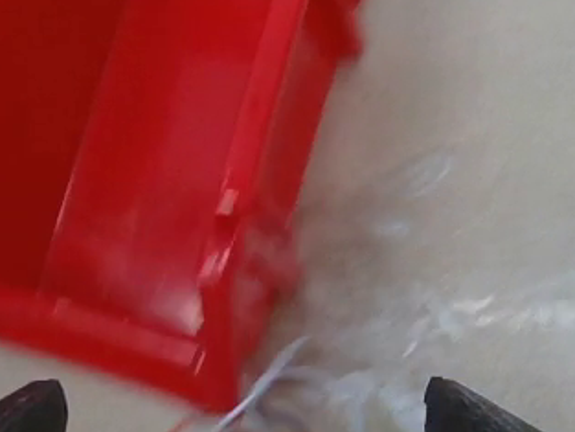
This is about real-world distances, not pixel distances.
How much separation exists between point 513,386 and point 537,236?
0.053m

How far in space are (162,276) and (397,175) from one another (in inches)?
3.87

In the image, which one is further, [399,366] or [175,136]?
[175,136]

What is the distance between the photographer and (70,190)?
304 mm

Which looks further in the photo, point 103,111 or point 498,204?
point 103,111

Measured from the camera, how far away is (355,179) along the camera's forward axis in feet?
0.913

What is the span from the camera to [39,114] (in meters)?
0.281

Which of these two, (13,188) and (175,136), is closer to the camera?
(13,188)

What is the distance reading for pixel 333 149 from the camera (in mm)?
283

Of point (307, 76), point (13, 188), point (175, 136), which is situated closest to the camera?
point (307, 76)

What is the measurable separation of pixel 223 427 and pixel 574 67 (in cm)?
18.1

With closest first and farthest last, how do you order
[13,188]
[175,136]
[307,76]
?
[307,76], [13,188], [175,136]

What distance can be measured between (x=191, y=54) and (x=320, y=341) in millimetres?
129

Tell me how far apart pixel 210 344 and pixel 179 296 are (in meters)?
0.070

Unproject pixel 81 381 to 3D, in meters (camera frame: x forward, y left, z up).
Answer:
(0.290, 0.085, -0.068)

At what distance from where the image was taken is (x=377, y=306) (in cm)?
26.5

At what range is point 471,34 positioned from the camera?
0.917 feet

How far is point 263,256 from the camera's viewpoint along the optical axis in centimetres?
22.6

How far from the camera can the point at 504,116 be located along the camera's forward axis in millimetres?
269

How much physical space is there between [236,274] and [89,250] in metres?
0.114

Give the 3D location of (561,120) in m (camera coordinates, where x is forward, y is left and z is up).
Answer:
(0.263, -0.095, 0.033)

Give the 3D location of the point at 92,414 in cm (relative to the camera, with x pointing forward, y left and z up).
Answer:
(28.5, 8.0, -8.1)

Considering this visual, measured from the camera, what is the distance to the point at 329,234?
0.906 feet
